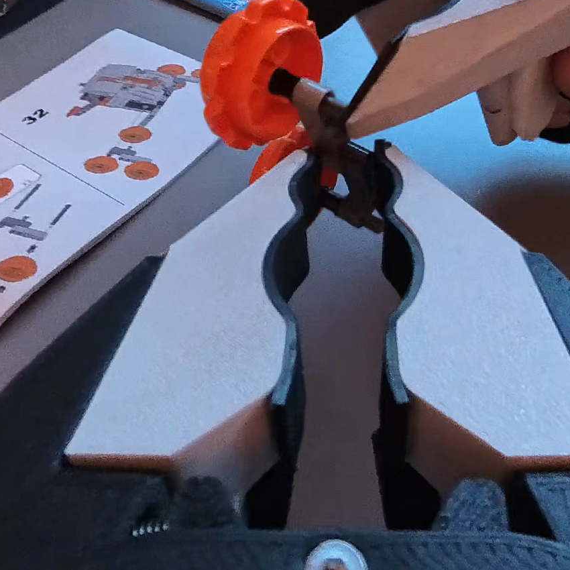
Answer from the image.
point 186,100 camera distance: 287 mm
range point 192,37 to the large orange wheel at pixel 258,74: 229 mm
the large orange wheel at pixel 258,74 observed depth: 123 mm
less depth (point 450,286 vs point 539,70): point 450,286
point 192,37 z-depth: 320 mm
